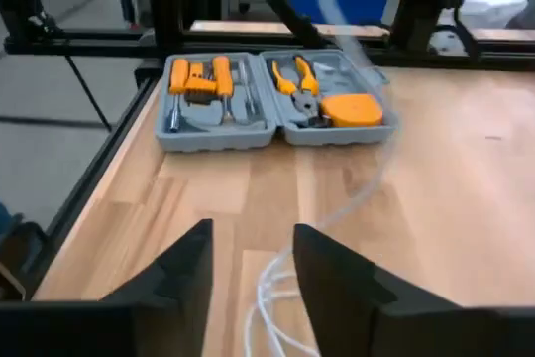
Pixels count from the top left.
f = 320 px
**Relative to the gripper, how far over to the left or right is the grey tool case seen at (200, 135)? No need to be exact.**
35 millimetres left to line up with the grey tool case.

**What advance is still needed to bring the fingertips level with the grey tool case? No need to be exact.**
209 millimetres.

